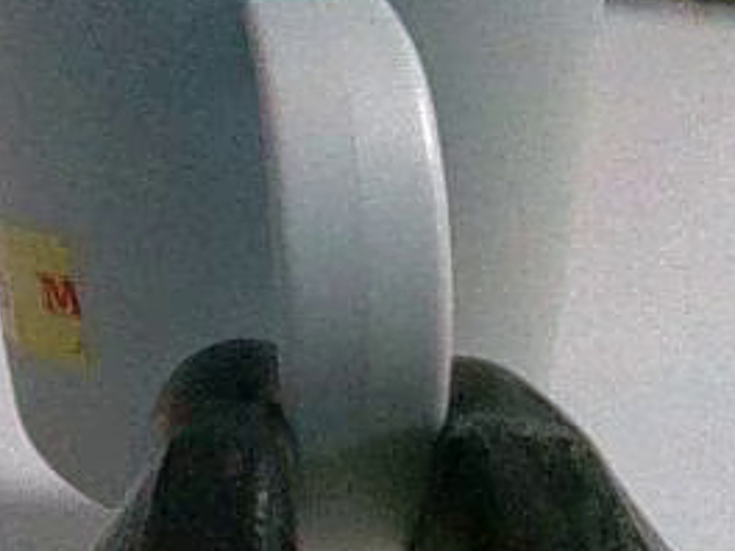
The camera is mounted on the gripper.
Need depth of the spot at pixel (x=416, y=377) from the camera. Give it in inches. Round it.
3
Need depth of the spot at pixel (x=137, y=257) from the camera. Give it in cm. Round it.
12
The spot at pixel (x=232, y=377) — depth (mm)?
95
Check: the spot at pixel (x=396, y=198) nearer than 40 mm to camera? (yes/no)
No
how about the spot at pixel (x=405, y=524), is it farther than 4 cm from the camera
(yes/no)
Yes
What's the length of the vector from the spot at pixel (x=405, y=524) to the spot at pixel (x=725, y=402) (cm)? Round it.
19
